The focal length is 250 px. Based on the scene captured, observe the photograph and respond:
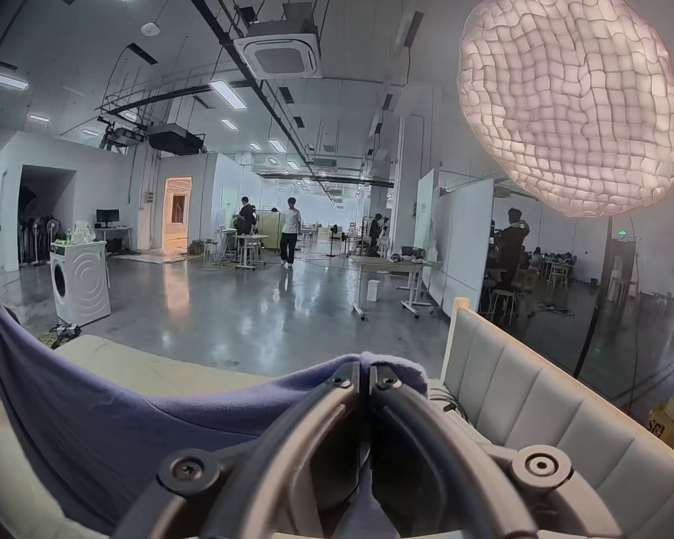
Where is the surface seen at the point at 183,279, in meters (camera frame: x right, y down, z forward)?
(-2.898, 0.203, 4.176)

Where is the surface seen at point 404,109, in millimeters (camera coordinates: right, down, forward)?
(1325, -3343, 4362)

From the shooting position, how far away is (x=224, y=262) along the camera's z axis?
19.547 feet

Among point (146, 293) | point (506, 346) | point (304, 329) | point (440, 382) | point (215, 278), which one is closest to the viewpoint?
point (506, 346)

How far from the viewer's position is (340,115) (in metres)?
6.319

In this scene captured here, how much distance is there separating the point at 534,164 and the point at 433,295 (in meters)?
3.590

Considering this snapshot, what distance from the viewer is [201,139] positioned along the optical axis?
6.155 meters

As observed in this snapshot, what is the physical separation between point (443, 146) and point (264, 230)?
5.279 metres

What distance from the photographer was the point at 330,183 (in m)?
6.636

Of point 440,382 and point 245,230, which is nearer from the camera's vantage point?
point 440,382

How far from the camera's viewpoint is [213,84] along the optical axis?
10.445 ft

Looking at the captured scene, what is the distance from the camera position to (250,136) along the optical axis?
657.7 cm

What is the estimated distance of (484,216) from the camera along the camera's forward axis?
2.330 m

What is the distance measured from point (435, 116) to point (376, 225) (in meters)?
3.347

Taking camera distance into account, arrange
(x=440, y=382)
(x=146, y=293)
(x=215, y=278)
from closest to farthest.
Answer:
1. (x=440, y=382)
2. (x=146, y=293)
3. (x=215, y=278)

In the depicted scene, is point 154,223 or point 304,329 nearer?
point 304,329

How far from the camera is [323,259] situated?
658.6 cm

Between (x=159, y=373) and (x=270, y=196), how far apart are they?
6436mm

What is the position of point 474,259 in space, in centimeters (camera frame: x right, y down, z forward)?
(156.1, -10.4, 255.2)

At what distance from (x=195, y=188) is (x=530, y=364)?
7801 mm

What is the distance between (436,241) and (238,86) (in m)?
4.681

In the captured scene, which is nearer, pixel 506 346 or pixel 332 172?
pixel 506 346

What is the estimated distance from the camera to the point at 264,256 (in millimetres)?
6719
